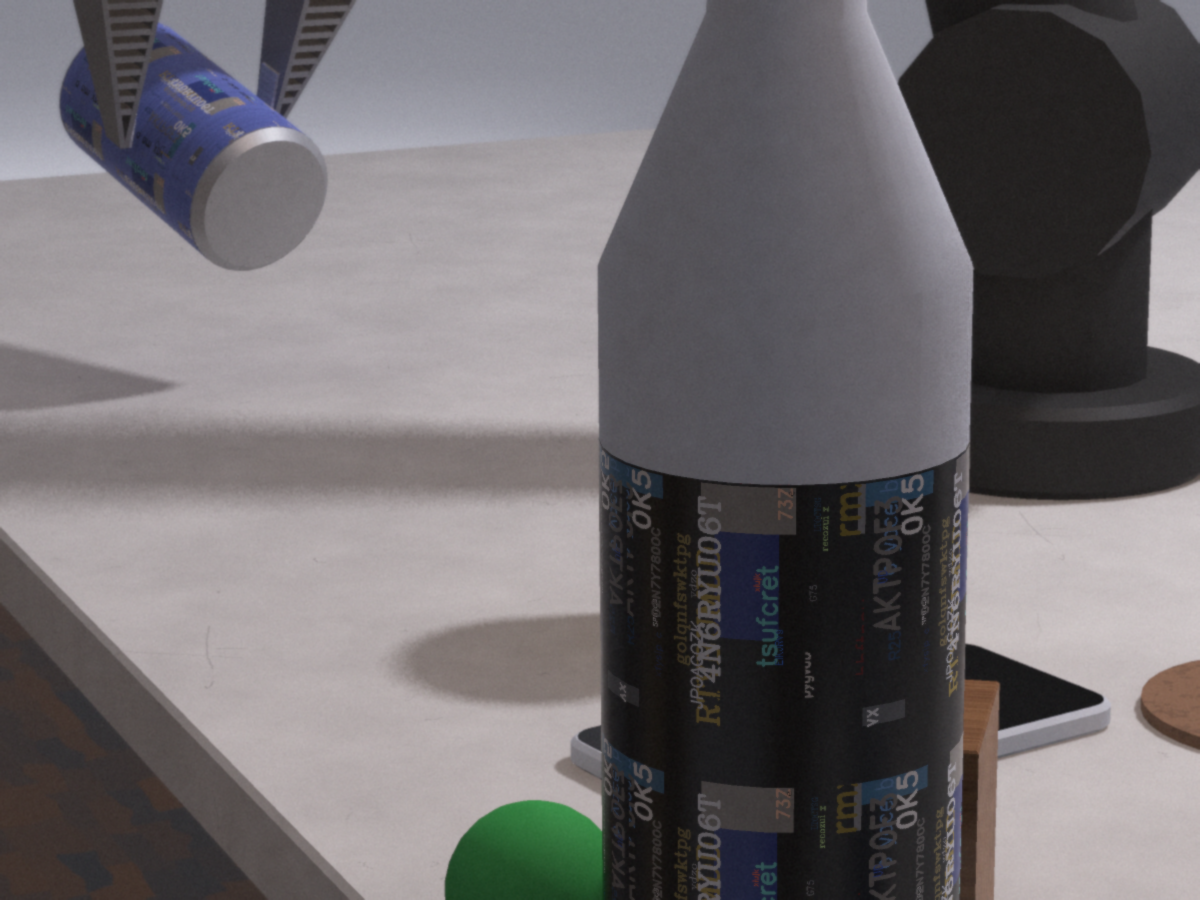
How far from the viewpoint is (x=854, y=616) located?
1.988 feet

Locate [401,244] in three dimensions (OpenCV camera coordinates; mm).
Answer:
(-105, -109, 1633)

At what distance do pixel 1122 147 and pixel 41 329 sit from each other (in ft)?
1.845

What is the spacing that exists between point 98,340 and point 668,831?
0.836 m

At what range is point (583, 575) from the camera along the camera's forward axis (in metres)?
1.052

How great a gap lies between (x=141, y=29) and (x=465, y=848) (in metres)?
0.615

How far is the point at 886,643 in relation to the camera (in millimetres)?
610

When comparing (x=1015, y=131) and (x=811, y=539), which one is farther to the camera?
(x=1015, y=131)

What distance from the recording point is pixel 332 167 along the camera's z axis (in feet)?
6.149

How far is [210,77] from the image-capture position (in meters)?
1.298

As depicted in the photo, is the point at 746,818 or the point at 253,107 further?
the point at 253,107

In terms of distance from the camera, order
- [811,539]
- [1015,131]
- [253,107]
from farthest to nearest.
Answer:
[253,107] → [1015,131] → [811,539]

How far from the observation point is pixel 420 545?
108.8 cm

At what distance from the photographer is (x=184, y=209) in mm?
1265

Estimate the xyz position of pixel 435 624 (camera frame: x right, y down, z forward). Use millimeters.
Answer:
(-53, 57, 1000)

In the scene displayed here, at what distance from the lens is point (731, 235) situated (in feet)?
1.942

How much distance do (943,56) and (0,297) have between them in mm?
576

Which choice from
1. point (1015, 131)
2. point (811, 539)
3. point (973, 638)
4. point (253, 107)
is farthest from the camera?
point (253, 107)

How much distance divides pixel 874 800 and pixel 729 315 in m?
0.104

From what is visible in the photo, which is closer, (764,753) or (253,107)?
(764,753)

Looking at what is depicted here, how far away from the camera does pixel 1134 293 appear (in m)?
1.154

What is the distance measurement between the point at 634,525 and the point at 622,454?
0.047 ft

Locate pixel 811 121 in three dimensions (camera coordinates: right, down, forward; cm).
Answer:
(4.1, -6.3, 59.3)
